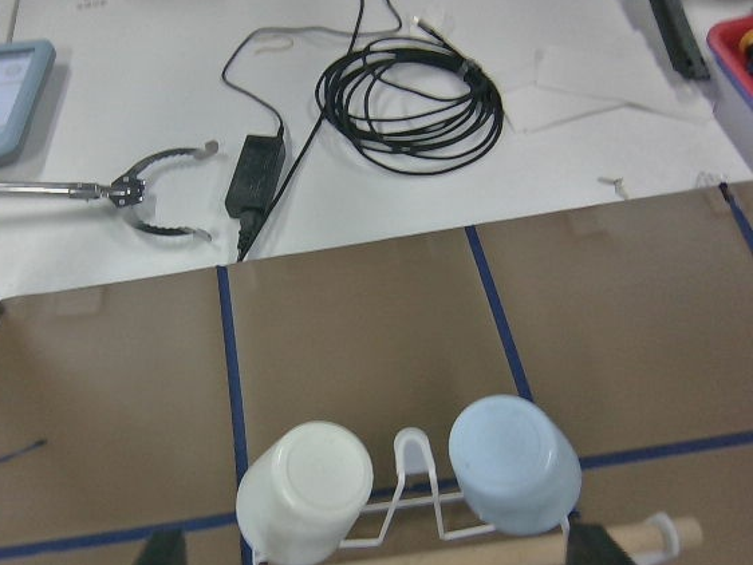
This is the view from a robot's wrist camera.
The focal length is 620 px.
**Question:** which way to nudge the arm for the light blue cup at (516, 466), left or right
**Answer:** Right!

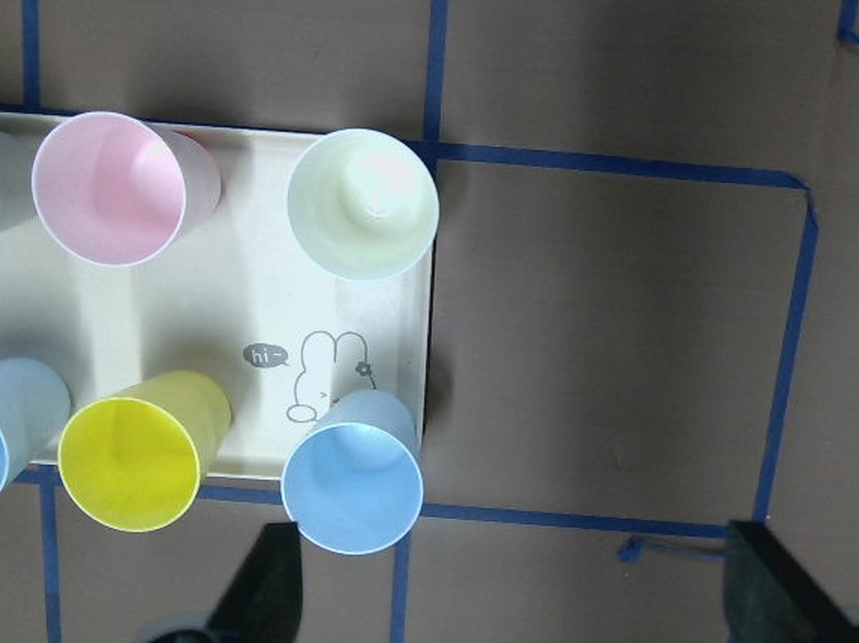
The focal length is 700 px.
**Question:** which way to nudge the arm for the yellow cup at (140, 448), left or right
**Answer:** Left!

